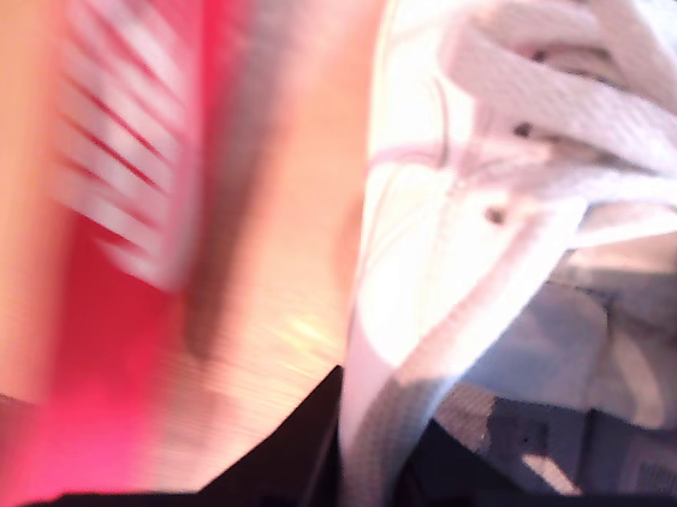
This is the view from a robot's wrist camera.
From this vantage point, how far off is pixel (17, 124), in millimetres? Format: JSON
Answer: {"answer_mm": 232}
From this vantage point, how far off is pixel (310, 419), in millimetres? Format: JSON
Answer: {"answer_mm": 100}
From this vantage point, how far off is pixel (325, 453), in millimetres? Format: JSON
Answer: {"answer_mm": 91}
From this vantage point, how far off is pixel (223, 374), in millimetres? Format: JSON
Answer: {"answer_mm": 222}
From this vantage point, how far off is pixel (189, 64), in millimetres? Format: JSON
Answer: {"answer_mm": 182}
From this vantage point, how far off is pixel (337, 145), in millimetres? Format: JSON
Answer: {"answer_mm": 204}
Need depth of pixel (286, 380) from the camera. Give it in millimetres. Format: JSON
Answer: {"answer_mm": 215}
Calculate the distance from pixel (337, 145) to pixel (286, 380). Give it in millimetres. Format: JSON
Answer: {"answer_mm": 93}
